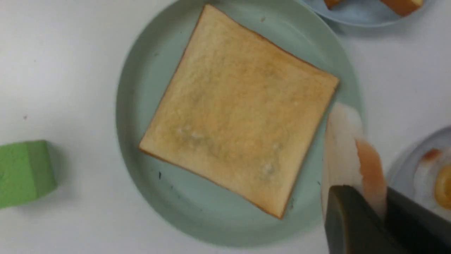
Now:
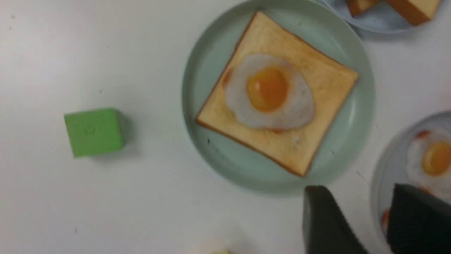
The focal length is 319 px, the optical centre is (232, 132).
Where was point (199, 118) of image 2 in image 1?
[141, 145]
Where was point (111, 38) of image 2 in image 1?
[35, 55]
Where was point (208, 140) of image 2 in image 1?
[159, 174]
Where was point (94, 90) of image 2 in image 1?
[16, 117]
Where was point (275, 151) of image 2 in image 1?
[242, 182]
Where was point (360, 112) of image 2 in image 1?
hidden
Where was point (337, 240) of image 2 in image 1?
on the gripper
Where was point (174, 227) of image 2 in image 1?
out of view
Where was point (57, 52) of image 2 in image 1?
out of view
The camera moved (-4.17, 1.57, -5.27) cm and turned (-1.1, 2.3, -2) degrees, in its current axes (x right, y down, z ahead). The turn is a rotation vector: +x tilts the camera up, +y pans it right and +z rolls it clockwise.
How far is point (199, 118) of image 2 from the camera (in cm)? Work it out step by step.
Match in image 1: (141, 145)
Lens distortion: small
Corrected for the turn = (141, 145) rotated by (1.1, -2.3, 2) degrees = (127, 136)
Disparity in x = 127 − 199 = -72 px
Pixels from centre = 127 − 232 = -105 px
Depth = (focal length × move right − pixels from centre × move ahead) ÷ disparity = (319 × (-4.17) − (-105) × (-5.27)) ÷ (-72) = (-1330.23 − 553.35) ÷ (-72) = -1883.58 ÷ (-72) = 26.2 cm
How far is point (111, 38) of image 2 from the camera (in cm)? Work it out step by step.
Match in image 1: (35, 55)
Lens distortion: small
Corrected for the turn = (35, 55) rotated by (1.1, -2.3, 2) degrees = (19, 39)
Disparity in x = 19 − 111 = -92 px
Pixels from centre = 19 − 232 = -213 px
Depth = (focal length × move right − pixels from centre × move ahead) ÷ disparity = (319 × (-4.17) − (-213) × (-5.27)) ÷ (-92) = (-1330.23 − 1122.51) ÷ (-92) = -2452.74 ÷ (-92) = 26.7 cm
